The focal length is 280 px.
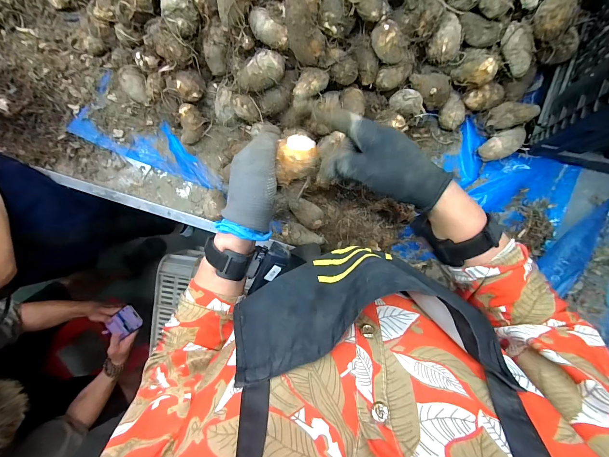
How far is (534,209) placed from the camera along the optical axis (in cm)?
46.5

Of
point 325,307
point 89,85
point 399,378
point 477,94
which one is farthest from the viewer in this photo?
point 89,85

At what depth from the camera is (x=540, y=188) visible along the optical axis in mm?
467

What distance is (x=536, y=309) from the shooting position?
273 millimetres

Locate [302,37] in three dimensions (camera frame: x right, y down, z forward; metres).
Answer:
(-0.003, -0.238, 0.347)

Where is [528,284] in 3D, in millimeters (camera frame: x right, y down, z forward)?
(225, 57, 280)

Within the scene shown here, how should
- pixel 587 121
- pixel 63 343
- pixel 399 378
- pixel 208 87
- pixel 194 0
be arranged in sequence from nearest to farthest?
pixel 399 378 < pixel 587 121 < pixel 194 0 < pixel 208 87 < pixel 63 343

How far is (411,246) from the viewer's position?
48.8 cm

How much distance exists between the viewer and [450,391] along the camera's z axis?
0.195 metres

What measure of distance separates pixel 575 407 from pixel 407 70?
1.368 ft

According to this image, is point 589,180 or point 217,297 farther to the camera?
point 589,180

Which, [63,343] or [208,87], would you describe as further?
[63,343]

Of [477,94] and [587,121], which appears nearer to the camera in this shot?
[587,121]

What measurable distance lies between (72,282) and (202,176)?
950 mm

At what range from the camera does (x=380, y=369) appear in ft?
0.688

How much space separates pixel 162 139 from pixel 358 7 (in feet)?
1.312

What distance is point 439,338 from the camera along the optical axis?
230 mm

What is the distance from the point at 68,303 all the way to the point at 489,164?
1335 millimetres

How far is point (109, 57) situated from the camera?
0.508 metres

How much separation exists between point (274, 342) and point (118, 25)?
553 millimetres

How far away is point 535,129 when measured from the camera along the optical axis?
427 millimetres

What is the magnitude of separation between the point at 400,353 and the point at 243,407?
0.124 m

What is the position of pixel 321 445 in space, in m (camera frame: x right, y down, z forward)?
(0.011, 0.135, 0.173)
